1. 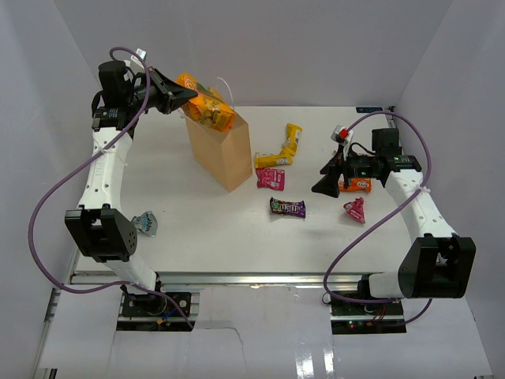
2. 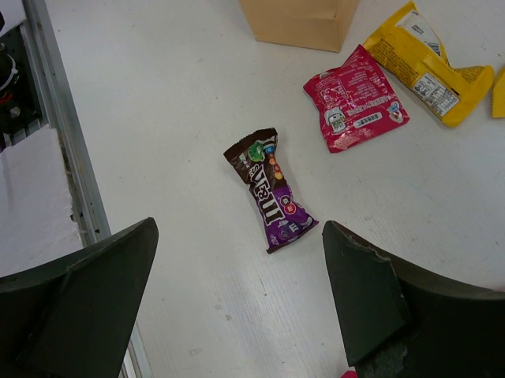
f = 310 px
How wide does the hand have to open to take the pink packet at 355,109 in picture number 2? 8.4cm
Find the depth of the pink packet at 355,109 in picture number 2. 33.3cm
